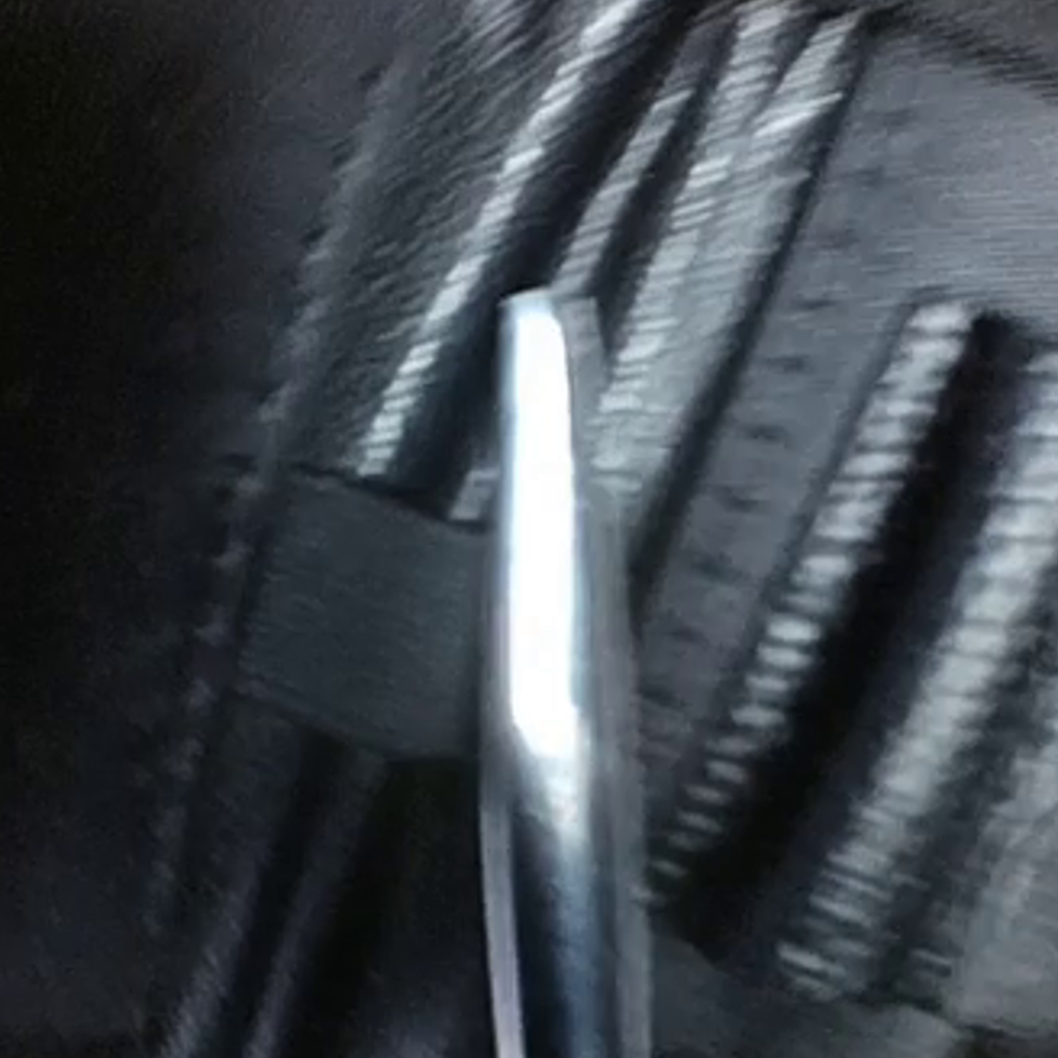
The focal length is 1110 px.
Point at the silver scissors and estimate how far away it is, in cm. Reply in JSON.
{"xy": [566, 933], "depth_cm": 8.1}
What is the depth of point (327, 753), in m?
0.078
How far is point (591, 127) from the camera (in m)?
0.071
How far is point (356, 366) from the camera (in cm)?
7.2
